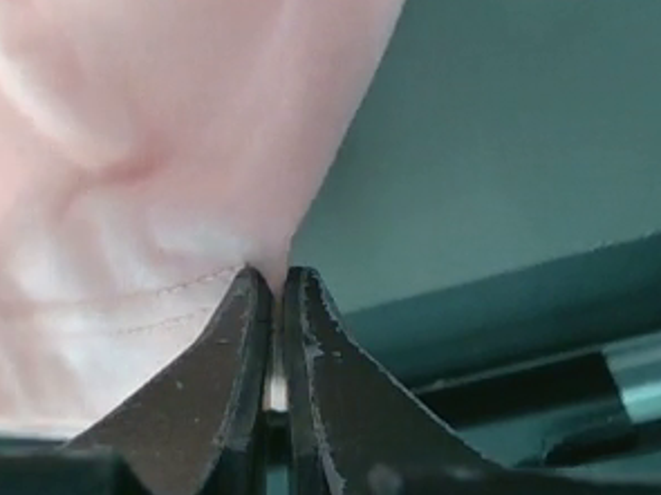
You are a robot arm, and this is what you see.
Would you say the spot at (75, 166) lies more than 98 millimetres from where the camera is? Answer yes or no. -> Yes
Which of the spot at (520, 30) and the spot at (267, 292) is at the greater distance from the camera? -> The spot at (520, 30)
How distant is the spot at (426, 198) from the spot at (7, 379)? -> Approx. 104 millimetres
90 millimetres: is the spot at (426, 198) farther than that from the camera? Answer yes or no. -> Yes
